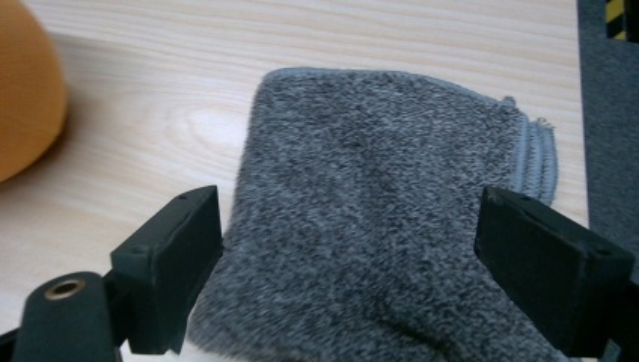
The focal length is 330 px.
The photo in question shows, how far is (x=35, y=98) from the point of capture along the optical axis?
0.150 m

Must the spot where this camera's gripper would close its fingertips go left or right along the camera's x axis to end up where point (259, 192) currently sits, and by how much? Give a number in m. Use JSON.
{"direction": "left", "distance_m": 0.035}

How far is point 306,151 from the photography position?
158 mm

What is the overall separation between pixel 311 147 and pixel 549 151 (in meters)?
0.112

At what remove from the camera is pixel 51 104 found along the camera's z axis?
0.160 m

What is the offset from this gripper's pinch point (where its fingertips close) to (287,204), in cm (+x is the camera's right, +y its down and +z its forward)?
(-2.3, 0.4, 3.3)

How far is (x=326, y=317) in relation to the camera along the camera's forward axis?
122 mm

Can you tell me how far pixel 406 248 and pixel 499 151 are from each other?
66 mm

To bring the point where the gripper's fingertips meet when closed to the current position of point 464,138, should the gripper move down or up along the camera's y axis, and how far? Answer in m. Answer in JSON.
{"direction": "up", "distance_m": 0.026}

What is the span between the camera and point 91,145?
18.8 cm

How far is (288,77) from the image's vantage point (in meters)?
0.167

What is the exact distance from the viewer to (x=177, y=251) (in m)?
0.070

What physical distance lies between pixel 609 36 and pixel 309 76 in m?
1.331

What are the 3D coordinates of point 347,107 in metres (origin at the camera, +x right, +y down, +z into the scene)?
(0.014, -0.035, 0.156)

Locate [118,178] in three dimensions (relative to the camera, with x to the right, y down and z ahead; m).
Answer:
(-0.109, -0.001, 0.177)

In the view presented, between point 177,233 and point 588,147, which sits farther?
point 588,147

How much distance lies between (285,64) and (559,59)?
0.166m

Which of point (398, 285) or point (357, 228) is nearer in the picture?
point (398, 285)

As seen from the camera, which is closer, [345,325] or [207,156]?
[345,325]

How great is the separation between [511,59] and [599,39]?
47.27 inches

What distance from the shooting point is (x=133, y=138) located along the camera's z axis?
188 millimetres

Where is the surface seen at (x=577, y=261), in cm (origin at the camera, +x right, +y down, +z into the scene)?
(5.0, 1.6, 6.2)

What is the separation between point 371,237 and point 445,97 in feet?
0.245

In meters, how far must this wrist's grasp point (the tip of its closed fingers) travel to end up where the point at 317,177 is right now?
0.040

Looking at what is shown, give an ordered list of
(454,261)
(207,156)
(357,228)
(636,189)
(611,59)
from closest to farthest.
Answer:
(454,261) → (357,228) → (207,156) → (636,189) → (611,59)

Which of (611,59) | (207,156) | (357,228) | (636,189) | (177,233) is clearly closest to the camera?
(177,233)

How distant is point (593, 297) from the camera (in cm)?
6.2
